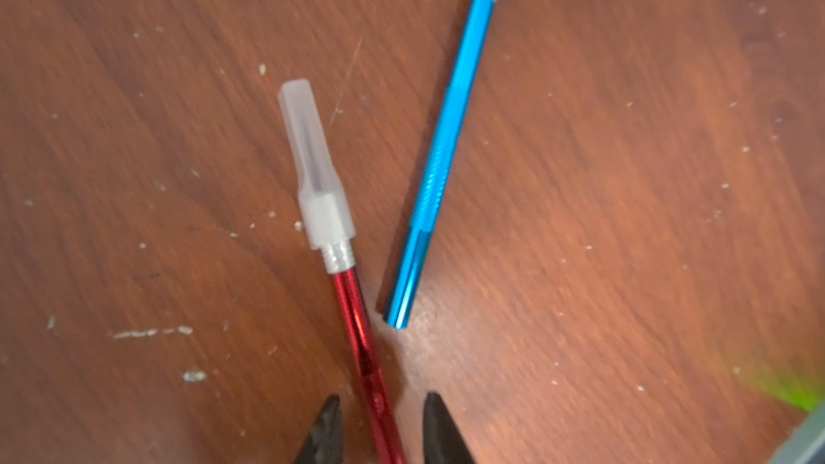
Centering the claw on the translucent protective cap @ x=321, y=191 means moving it 2 cm left and 5 cm up.
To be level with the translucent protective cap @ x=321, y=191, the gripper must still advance 3 cm.
